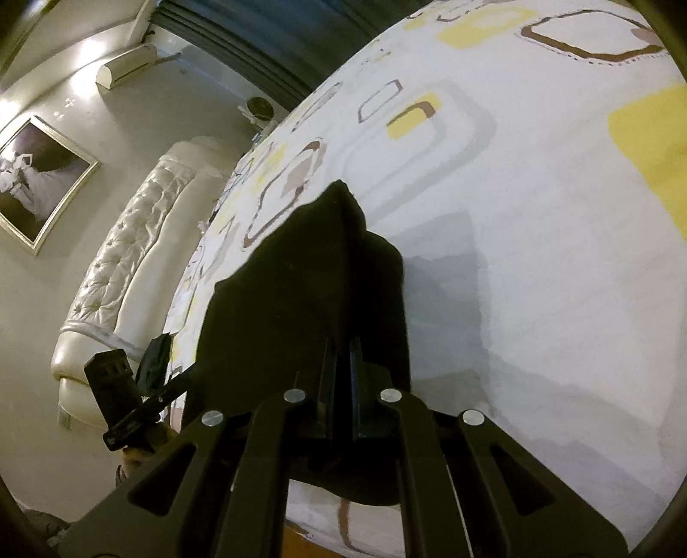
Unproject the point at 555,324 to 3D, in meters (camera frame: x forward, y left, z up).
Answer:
(0.103, -0.109, -0.024)

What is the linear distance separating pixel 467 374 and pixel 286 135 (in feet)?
3.677

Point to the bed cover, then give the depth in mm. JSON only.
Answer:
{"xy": [536, 257], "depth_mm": 126}

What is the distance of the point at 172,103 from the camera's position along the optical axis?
1744mm

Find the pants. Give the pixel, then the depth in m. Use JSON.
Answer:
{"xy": [292, 300], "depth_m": 0.221}

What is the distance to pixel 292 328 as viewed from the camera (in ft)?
0.720

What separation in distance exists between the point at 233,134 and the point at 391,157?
248.0 centimetres

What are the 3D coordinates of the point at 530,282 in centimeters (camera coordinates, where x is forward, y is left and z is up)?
(12.3, -10.5, -0.3)

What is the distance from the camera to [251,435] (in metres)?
0.061

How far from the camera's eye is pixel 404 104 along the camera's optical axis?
0.342 metres

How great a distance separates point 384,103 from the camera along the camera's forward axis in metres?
0.399

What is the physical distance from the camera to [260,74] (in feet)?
7.294

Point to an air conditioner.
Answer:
(125, 69)

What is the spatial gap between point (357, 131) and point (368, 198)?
0.686 feet

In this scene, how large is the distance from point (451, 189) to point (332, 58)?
294.1 centimetres

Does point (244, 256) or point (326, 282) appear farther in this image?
point (244, 256)

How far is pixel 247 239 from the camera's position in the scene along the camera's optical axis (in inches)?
23.39

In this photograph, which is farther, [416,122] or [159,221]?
[159,221]

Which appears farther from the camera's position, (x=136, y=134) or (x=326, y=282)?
(x=136, y=134)

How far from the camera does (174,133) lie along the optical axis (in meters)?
1.696

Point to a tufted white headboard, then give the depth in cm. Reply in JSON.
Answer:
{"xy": [128, 266], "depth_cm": 106.1}
